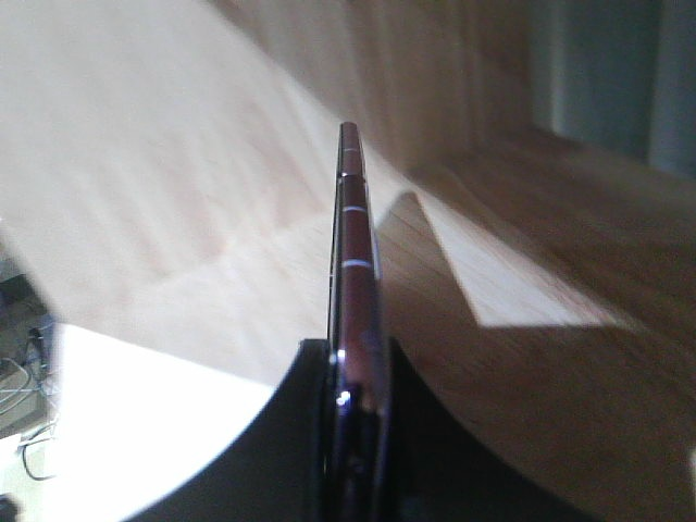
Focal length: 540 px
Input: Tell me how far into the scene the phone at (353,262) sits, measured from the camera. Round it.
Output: 10 centimeters.
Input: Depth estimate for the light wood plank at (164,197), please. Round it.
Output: 26 centimeters.
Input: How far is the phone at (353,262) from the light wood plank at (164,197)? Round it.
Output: 19 centimeters.
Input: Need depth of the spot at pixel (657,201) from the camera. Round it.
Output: 25 centimeters.
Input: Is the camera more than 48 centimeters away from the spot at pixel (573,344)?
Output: No.
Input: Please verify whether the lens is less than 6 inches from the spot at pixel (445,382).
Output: No.
